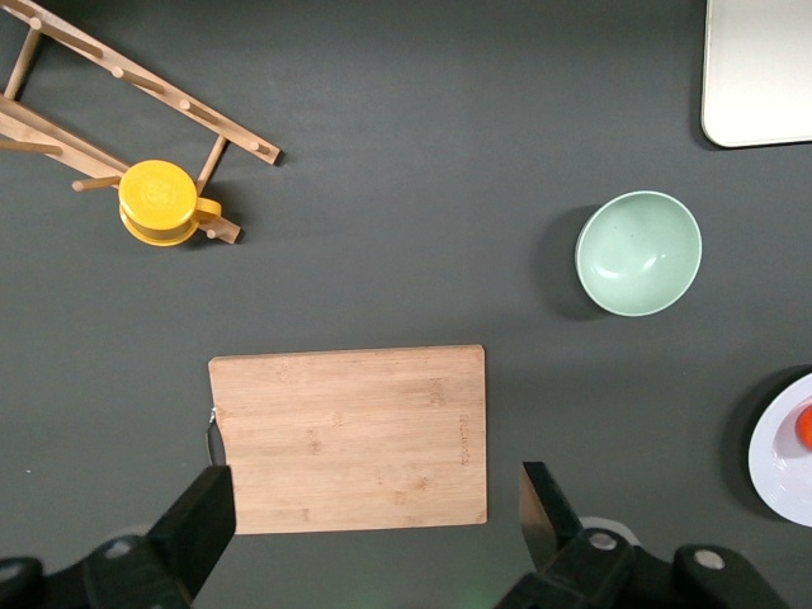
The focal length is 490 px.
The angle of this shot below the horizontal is 79 degrees.
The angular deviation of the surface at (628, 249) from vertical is 84 degrees.
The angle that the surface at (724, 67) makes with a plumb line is 89 degrees.
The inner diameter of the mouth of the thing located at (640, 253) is 4.8 in.
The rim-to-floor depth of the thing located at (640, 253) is 1.5 in.
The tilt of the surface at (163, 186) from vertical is 60 degrees.
